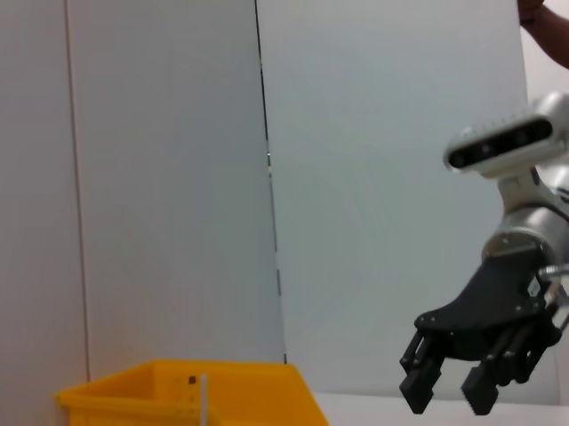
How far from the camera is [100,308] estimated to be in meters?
0.567

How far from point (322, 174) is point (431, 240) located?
20.2 cm

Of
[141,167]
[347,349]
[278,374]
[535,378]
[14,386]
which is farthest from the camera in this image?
[347,349]

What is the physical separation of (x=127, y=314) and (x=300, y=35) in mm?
544

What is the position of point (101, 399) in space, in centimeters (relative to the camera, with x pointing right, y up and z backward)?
(-15.5, -16.3, -48.1)

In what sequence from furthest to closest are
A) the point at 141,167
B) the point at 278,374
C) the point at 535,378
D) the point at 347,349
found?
the point at 347,349 > the point at 535,378 > the point at 141,167 > the point at 278,374

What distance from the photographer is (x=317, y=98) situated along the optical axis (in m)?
0.884

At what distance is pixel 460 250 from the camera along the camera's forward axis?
2.581 ft

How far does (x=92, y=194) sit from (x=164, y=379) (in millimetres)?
219

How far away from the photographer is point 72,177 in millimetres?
549

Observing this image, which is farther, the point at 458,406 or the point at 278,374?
the point at 458,406

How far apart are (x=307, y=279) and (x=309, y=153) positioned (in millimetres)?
208

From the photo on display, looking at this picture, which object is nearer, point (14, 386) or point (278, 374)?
point (14, 386)

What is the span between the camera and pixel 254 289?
2.764ft

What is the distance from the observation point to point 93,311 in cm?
55.9

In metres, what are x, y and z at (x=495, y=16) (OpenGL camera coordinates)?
(0.307, 0.282, -0.773)

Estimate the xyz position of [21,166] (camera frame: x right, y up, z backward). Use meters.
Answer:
(-0.234, 0.045, -0.498)

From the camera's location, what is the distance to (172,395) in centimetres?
60.2

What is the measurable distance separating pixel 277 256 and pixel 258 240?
6.2cm

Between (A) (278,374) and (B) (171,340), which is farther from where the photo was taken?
(B) (171,340)

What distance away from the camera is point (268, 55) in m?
0.922

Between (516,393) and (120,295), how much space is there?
0.549 meters

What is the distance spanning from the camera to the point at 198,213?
0.733m
